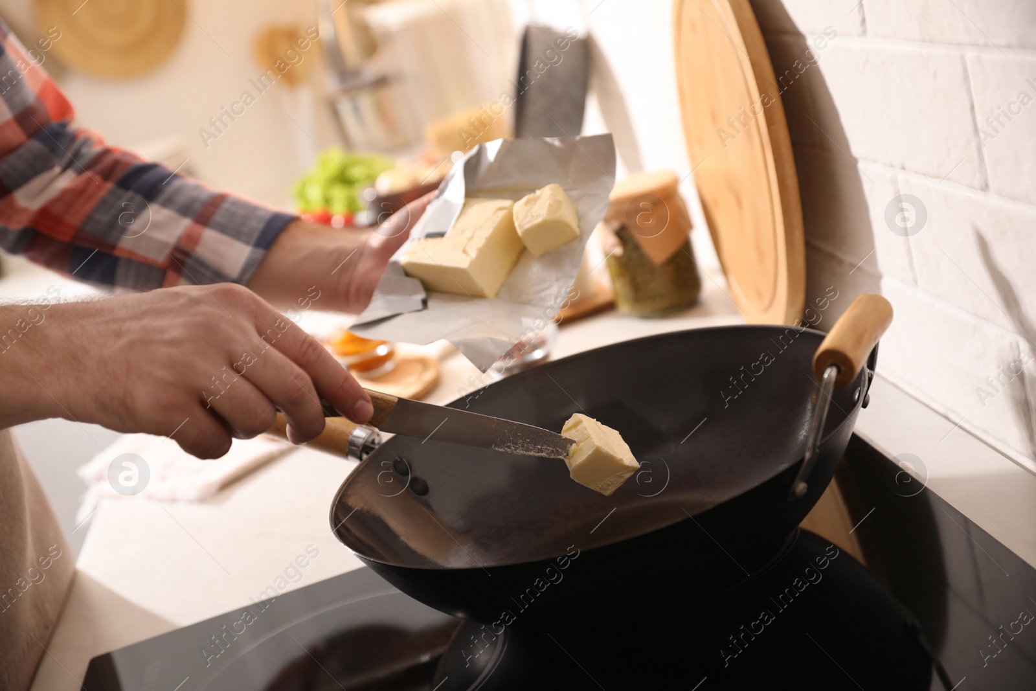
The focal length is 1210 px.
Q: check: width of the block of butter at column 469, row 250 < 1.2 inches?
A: No.
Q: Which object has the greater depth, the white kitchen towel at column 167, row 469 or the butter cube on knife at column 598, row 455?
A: The white kitchen towel.
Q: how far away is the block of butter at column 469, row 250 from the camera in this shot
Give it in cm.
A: ~77.7 centimetres.
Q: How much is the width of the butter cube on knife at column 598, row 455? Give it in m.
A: ~0.037 metres.
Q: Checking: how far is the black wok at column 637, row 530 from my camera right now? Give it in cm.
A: ~73.4 centimetres.
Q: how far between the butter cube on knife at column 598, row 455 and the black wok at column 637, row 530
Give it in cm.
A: ~7.7 centimetres.
